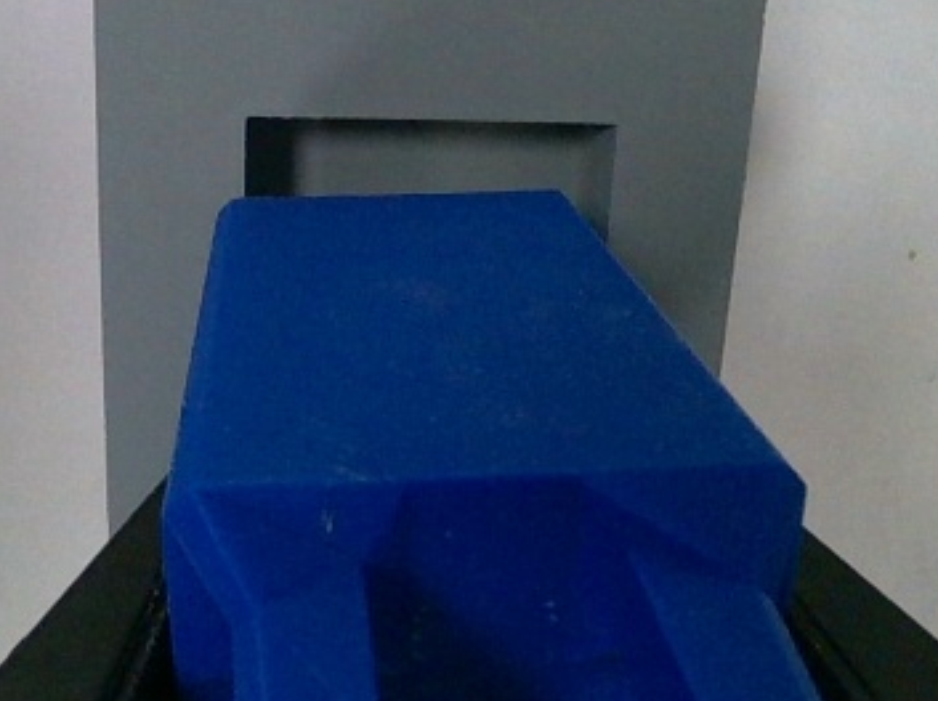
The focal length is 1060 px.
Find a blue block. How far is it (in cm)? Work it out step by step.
Position in the image: (482, 532)
Edges: (166, 539), (798, 539)
Size in the image = 798 - 166 = 632 px
Actual size ≈ 4.3 cm
Distance from the camera = focal length · actual size / size in the image = 1060 · 4.3 / 632 = 7.2 cm
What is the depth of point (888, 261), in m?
0.249
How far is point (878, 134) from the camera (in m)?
0.242
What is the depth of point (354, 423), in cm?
7.7
